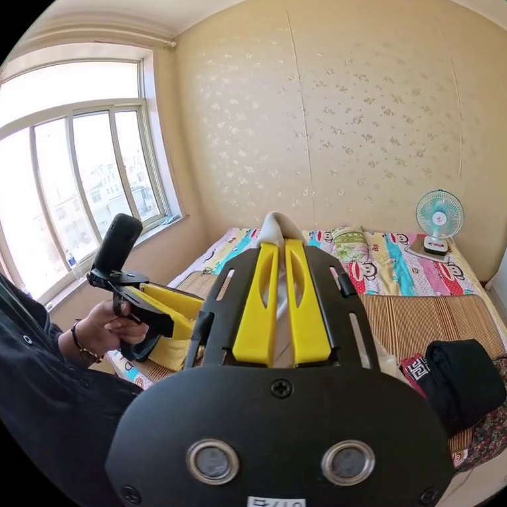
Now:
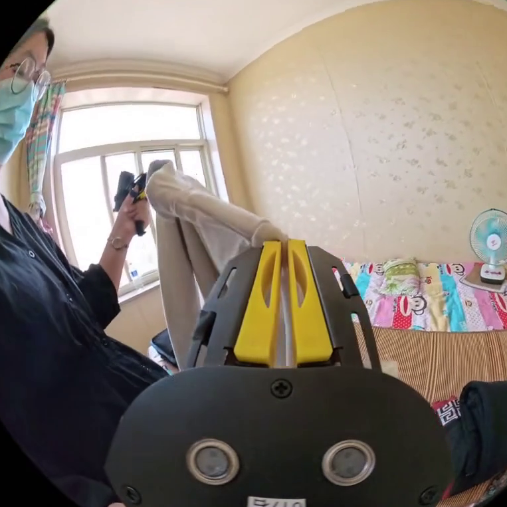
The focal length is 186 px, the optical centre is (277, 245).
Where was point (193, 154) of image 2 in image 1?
[130, 115]
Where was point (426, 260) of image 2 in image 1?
[371, 229]
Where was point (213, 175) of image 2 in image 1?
[151, 137]
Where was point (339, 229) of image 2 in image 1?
[287, 197]
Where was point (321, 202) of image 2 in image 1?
[270, 169]
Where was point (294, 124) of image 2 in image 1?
[246, 86]
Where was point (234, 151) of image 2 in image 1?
[175, 111]
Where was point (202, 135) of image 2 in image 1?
[141, 93]
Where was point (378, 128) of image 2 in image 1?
[337, 100]
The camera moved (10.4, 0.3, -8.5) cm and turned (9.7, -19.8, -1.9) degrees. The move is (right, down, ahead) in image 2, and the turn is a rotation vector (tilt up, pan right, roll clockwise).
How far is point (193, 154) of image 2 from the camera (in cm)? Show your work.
In image 1: (130, 115)
Lens distortion: too large to triangulate
Estimated depth ≈ 215.2 cm
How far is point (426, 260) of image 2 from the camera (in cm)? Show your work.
In image 1: (371, 229)
Lens distortion: too large to triangulate
Estimated depth ≈ 132.3 cm
